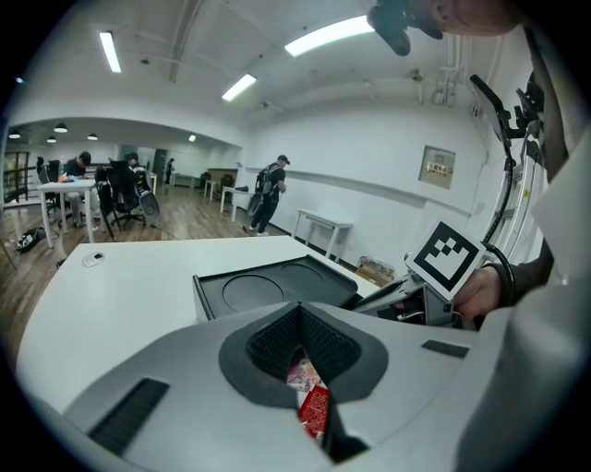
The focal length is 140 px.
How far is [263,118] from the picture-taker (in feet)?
11.318

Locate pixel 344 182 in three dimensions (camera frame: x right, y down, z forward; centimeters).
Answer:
(81.5, -91.4, 227.5)

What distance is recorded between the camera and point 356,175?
82.43 inches

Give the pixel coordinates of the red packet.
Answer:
(314,410)

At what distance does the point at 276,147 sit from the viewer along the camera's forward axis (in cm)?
318.4

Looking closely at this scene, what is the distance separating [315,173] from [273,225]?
1622mm

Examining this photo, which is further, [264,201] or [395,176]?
[264,201]

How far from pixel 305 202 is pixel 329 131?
1499 millimetres

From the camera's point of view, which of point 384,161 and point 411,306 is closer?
point 411,306

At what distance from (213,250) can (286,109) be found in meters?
4.021

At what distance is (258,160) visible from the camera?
3.675 m

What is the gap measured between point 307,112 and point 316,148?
1057 mm

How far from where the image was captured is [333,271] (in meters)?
0.279

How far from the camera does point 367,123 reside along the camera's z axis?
1.849 m

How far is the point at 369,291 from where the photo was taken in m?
0.377

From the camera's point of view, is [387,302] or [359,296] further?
[359,296]

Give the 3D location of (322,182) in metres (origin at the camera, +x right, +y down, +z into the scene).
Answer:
(0.474, -1.004, 2.549)

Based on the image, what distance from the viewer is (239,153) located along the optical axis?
3.958 metres
